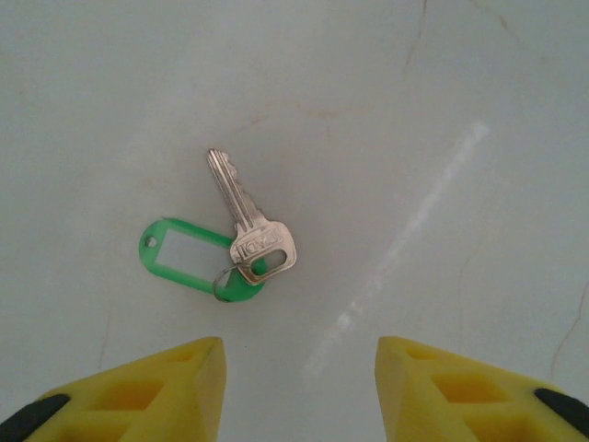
(1) Next, the distance between point [468, 198] and point [487, 307].
(A) 5 cm
(B) 3 cm
(C) 2 cm
Solution: (A)
(2) the depth at point [487, 307]?
(A) 16 cm
(B) 9 cm
(C) 49 cm
(D) 28 cm
Solution: (A)
(3) Depth of the keys at [250, 222] from the viewer?
(A) 29 cm
(B) 62 cm
(C) 131 cm
(D) 14 cm
Solution: (D)
(4) Checking: how far is the green plastic tag at [188, 256] from my camera right now?
(A) 39 cm
(B) 23 cm
(C) 67 cm
(D) 14 cm
Solution: (D)
(5) Say the depth of point [85, 181].
(A) 13 cm
(B) 22 cm
Solution: (A)
(6) Camera-to-point [347, 139] range?
(A) 29 cm
(B) 14 cm
(C) 7 cm
Solution: (B)
(7) Okay, point [510, 191] versus point [4, 94]: which one's closer to the camera?
(A) point [4, 94]
(B) point [510, 191]
Solution: (A)
